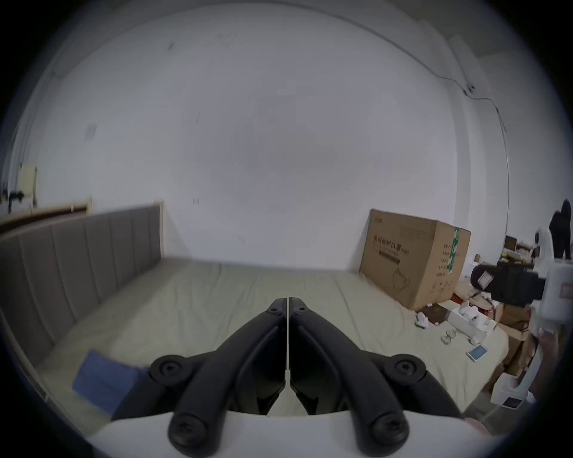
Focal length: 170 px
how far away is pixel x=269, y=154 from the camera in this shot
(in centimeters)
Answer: 102.9 centimeters
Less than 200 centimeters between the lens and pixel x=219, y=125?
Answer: yes
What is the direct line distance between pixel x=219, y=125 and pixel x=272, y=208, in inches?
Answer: 26.6 inches
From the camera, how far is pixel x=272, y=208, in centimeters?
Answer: 109.6 centimeters
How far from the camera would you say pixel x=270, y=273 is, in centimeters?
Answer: 103.3 centimeters
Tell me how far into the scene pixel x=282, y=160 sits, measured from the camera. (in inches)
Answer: 41.3 inches
